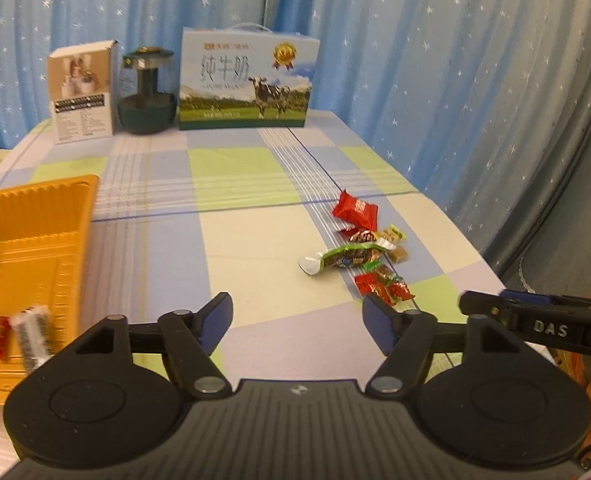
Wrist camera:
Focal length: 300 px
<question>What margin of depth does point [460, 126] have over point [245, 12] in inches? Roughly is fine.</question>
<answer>13 inches.</answer>
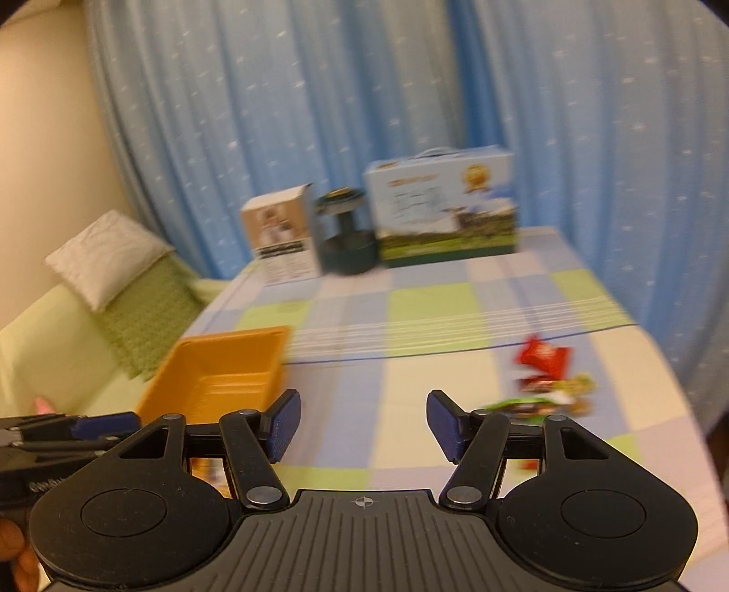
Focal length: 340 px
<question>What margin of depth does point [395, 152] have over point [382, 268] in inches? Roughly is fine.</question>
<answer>7 inches.</answer>
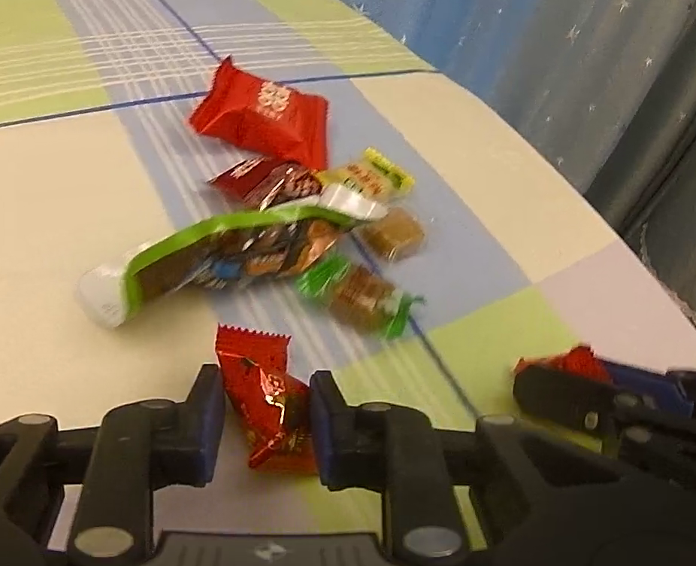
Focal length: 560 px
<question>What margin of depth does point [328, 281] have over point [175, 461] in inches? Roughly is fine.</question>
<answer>4 inches.</answer>
